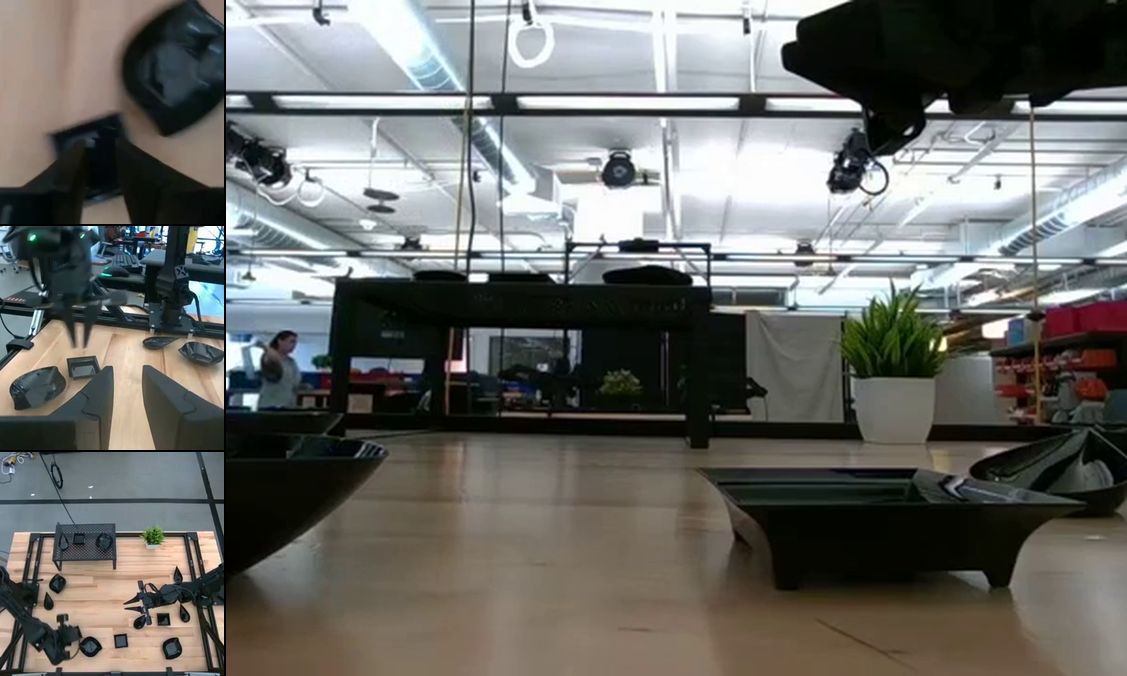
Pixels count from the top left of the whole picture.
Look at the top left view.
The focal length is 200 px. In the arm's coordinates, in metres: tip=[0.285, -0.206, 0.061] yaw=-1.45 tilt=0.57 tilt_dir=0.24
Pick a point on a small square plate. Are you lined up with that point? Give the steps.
Small square plate: at (91, 134)
Going straight down, the gripper lands at: (102, 152)
Gap right in the picture ≈ -0.008 m
Gap up in the picture ≈ 0.014 m
Picture right, in the arm's axes = (cos(yaw), sin(yaw)) = (cos(-1.45), sin(-1.45)) = (0.121, -0.993)
Picture up, in the arm's axes = (-sin(yaw), cos(yaw)) = (0.993, 0.121)
Move = gap right × picture right + gap up × picture up = -0.008 × (0.121, -0.993) + 0.014 × (0.993, 0.121) = (0.013, 0.010) m
New position = tip + move = (0.285, -0.206) + (0.013, 0.010) = (0.298, -0.196) m
Length of the move = √(0.013² + 0.010²) = 0.016 m
Lined up (within 0.02 m)? 0.016 < 0.02, so yes
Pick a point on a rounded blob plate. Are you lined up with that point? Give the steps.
Rounded blob plate: at (182, 65)
Going straight down, the gripper lands at: (102, 152)
Gap right in the picture ≈ 0.060 m
Gap up in the picture ≈ 0.061 m
Picture right, in the arm's axes = (cos(yaw), sin(yaw)) = (cos(-1.45), sin(-1.45)) = (0.121, -0.993)
Picture up, in the arm's axes = (-sin(yaw), cos(yaw)) = (0.993, 0.121)
Move = gap right × picture right + gap up × picture up = 0.060 × (0.121, -0.993) + 0.061 × (0.993, 0.121) = (0.068, -0.052) m
New position = tip + move = (0.285, -0.206) + (0.068, -0.052) = (0.353, -0.258) m
Length of the move = √(0.068² + (-0.052)²) = 0.086 m
Lined up (within 0.02 m)? 0.086 ≥ 0.02, so no
